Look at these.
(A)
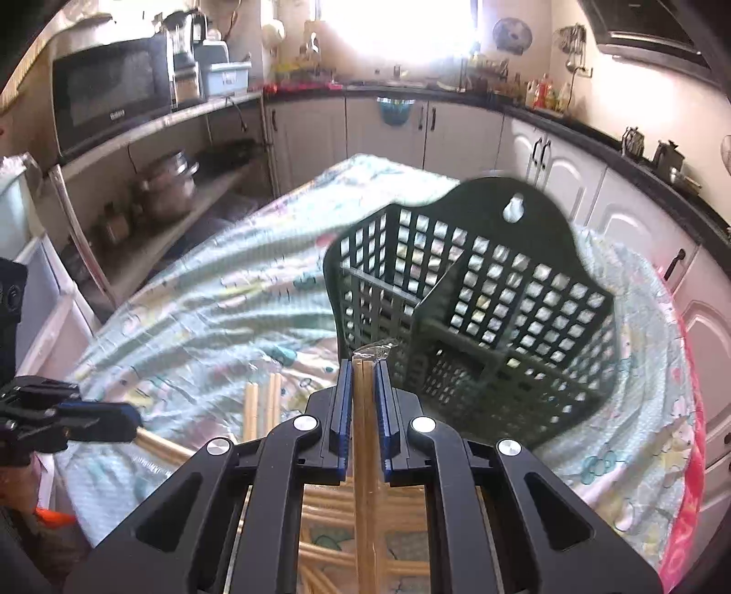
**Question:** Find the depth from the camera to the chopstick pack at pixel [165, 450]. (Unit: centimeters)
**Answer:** 12 cm

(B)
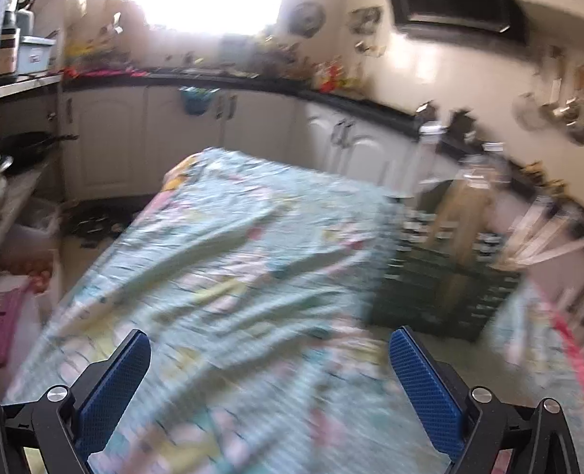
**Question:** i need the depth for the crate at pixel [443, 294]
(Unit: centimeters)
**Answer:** 28 cm

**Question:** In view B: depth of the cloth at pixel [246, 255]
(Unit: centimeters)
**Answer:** 36 cm

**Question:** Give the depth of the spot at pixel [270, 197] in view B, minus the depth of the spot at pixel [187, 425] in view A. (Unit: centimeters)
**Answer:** 34 cm

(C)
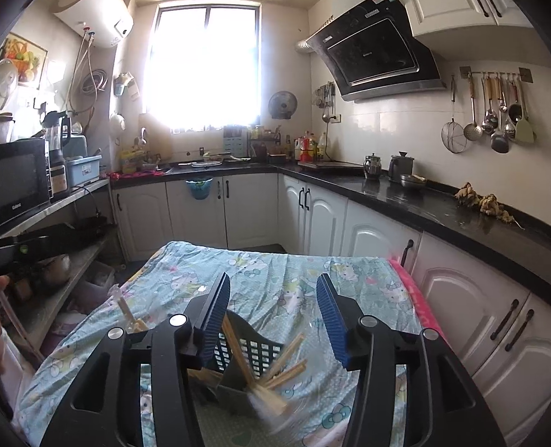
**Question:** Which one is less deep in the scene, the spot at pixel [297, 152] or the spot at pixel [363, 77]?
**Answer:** The spot at pixel [363, 77]

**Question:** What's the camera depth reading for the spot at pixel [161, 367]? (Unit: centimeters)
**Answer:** 5 cm

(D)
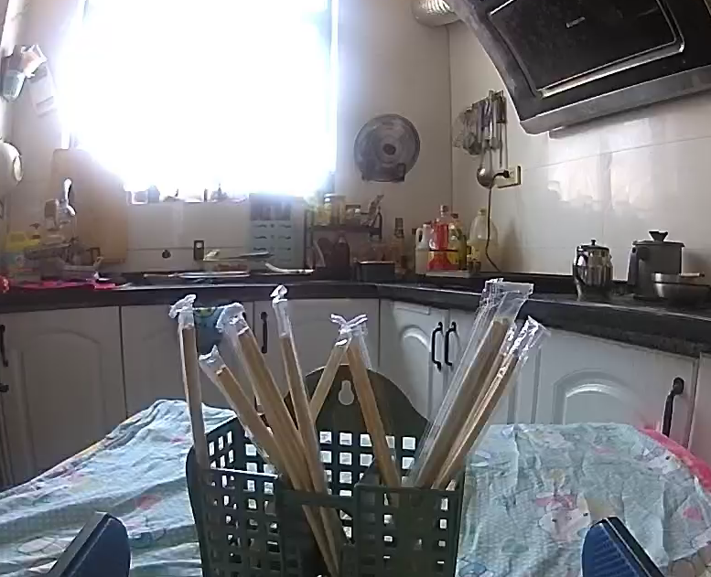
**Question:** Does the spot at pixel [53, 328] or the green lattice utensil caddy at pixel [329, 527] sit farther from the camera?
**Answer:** The spot at pixel [53, 328]

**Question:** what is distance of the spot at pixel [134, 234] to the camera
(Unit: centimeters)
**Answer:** 213 cm

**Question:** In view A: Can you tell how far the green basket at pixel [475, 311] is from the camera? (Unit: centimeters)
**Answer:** 20 cm

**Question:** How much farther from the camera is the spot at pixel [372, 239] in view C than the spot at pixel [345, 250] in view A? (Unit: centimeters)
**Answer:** 59 cm

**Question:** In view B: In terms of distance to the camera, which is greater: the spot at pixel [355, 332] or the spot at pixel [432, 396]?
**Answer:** The spot at pixel [355, 332]

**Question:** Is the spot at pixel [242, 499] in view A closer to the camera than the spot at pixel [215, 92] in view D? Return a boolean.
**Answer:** True

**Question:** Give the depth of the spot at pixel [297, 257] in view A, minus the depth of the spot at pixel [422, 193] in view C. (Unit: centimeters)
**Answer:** -46 cm

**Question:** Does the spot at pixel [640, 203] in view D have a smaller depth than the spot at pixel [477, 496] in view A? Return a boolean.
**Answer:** False

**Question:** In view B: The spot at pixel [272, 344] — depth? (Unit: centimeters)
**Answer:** 25 cm

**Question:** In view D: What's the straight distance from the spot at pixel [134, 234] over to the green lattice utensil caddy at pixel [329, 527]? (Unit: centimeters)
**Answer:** 204 cm

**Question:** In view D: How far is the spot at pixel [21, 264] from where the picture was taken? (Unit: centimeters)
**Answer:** 185 cm

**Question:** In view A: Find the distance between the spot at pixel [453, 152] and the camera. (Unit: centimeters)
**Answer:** 129 cm

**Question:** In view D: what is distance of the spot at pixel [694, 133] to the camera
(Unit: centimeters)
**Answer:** 126 cm

